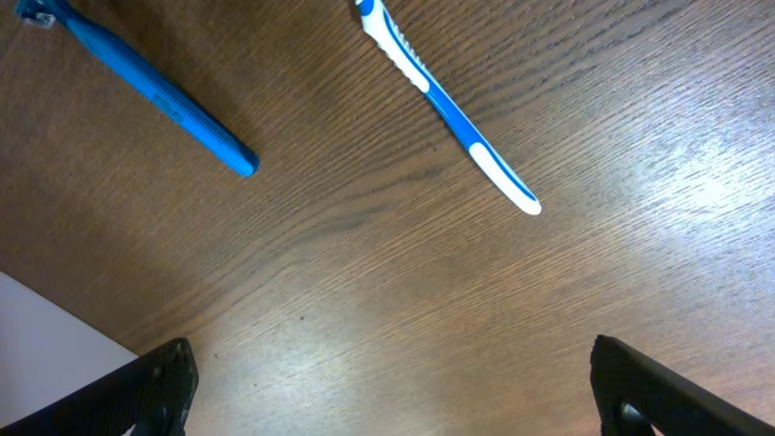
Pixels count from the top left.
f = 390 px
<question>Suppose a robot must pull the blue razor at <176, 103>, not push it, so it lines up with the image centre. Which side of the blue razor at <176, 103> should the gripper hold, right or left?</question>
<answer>right</answer>
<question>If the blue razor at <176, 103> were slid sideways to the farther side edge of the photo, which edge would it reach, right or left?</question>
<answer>right</answer>
